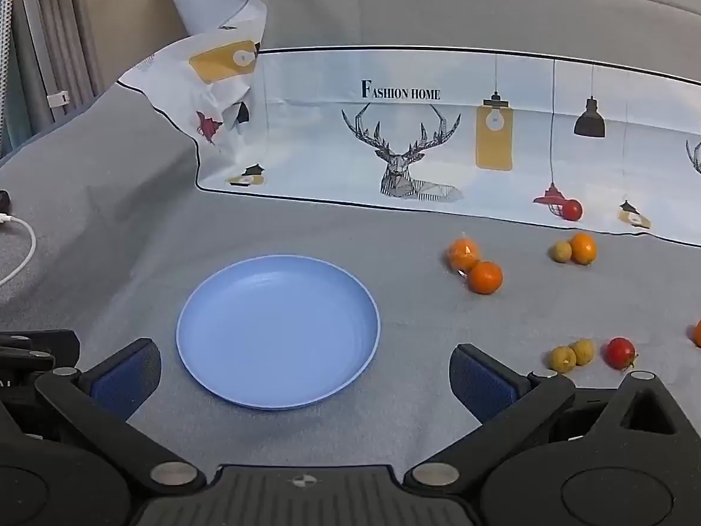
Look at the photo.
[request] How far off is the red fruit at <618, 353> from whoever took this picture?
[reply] approximately 0.349 m
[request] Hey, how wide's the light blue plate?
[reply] approximately 0.192 m
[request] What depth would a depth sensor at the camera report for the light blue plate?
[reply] approximately 0.428 m
